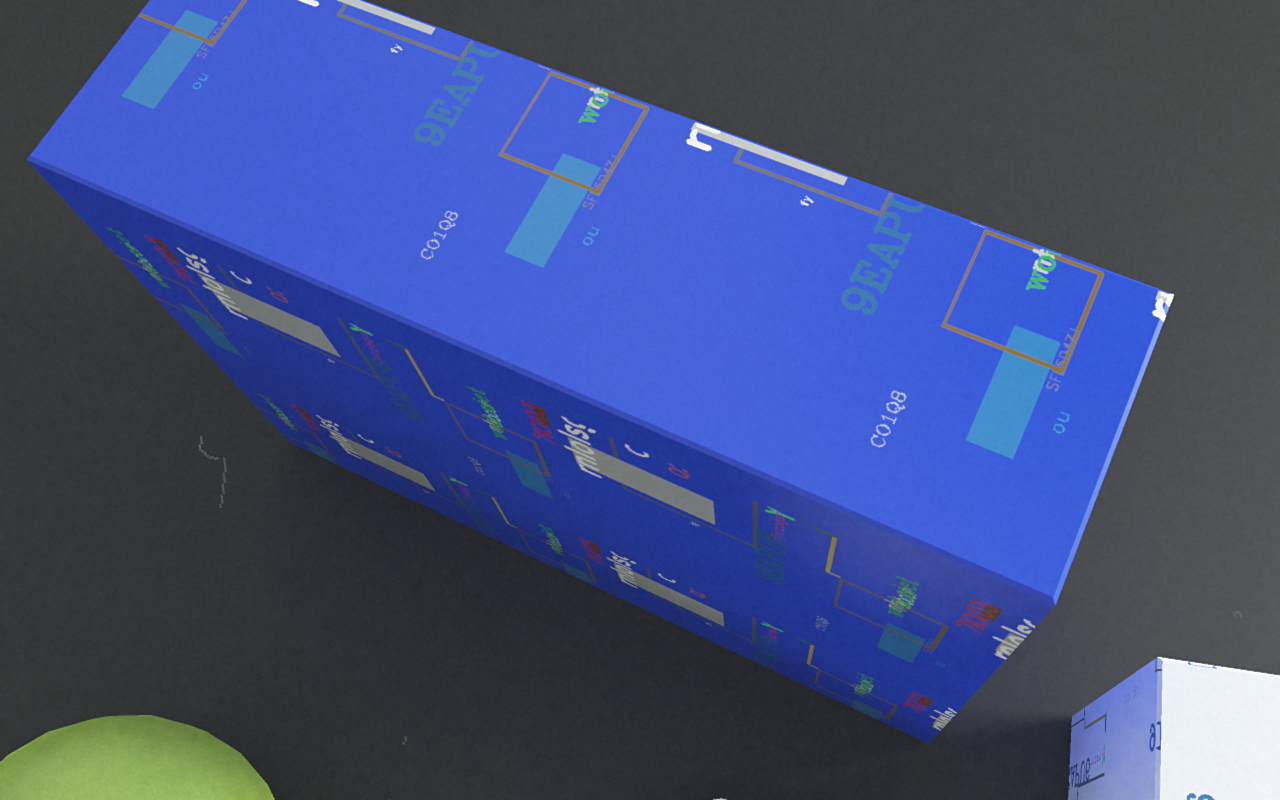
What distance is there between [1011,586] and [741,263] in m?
0.071

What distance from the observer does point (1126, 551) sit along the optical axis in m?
0.348

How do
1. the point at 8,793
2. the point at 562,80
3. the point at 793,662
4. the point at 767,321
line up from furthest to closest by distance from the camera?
the point at 793,662
the point at 8,793
the point at 562,80
the point at 767,321

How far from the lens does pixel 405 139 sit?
0.776ft

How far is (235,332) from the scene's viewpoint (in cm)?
28.8

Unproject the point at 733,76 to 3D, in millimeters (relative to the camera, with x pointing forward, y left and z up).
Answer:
(421, -31, 108)

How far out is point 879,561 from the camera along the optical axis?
0.215 m

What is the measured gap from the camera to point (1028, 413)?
0.205m

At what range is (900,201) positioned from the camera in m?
0.223

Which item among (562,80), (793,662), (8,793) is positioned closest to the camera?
(562,80)

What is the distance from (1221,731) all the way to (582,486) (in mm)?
139

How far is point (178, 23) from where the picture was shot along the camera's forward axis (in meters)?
0.252

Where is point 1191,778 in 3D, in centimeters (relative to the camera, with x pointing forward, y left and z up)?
(25.1, -11.0, -7.5)

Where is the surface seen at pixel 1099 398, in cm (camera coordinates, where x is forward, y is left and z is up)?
(20.5, -7.5, 0.0)

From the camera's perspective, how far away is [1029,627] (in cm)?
20.9

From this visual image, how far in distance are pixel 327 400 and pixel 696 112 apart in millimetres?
174

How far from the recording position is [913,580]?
0.707ft

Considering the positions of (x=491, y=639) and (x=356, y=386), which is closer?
(x=356, y=386)

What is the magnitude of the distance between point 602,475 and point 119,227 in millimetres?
110

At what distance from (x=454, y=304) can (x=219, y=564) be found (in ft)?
0.603

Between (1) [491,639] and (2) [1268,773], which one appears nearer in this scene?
(2) [1268,773]

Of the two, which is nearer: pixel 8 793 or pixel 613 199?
pixel 613 199

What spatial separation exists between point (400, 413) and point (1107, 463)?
0.152m
